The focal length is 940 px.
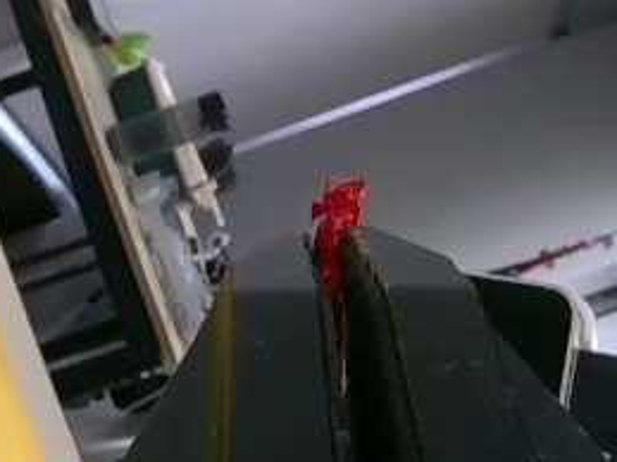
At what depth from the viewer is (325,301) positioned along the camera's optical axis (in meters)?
0.078

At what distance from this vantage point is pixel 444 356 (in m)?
0.072

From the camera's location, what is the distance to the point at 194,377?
0.071 m

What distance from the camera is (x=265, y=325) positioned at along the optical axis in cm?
7.3

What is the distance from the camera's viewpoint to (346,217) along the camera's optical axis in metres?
0.102

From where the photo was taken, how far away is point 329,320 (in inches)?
3.11

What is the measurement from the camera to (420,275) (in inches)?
3.22

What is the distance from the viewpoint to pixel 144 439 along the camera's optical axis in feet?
0.220

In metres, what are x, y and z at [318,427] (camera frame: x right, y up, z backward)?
(0.001, -0.013, -0.064)

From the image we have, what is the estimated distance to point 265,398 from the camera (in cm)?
6.6
